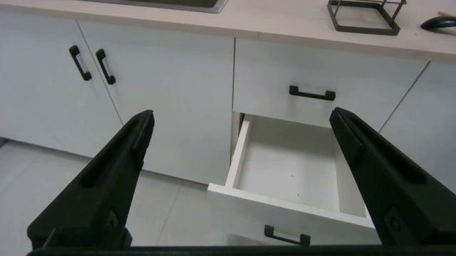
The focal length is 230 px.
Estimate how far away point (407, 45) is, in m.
0.416
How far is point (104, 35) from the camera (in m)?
0.553
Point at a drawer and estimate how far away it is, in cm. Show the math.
Pixel: (369, 80)
Opposite edges: (234, 77), (402, 97)
Size in the image = √((402 − 234)² + (97 − 77)²) = 169 px
Real size ≈ 36.8 cm
Distance = focal length × real size / size in the image = 230 × 36.8 / 169 = 50.1 cm
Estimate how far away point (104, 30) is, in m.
0.542
